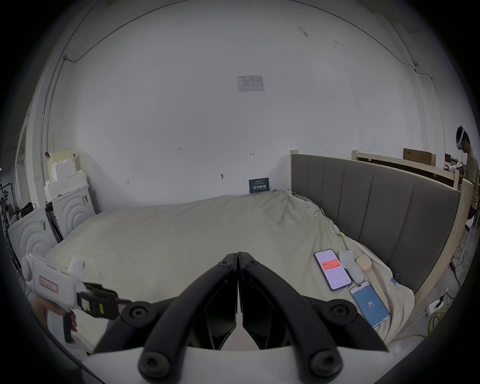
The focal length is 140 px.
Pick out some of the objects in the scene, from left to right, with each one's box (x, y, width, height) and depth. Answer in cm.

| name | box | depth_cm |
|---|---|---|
| dark blue sign | [249, 178, 21, 16] | 123.5 |
| smartphone | [314, 249, 38, 42] | 30.9 |
| white computer mouse | [339, 250, 25, 34] | 33.4 |

